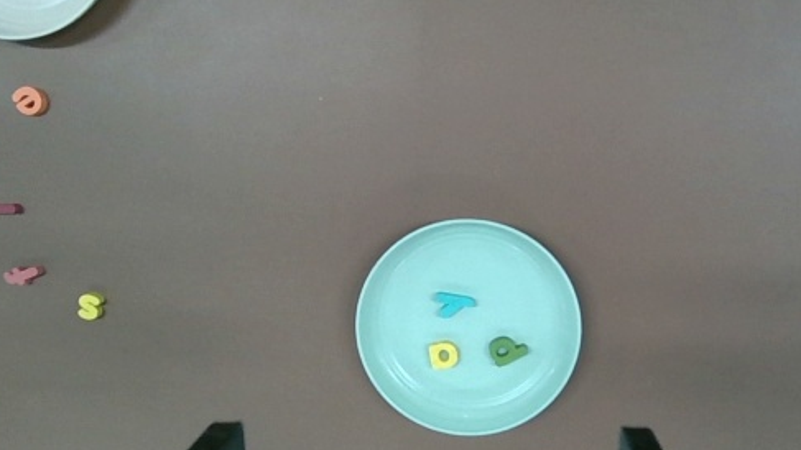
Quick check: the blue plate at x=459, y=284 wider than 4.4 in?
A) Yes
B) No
A)
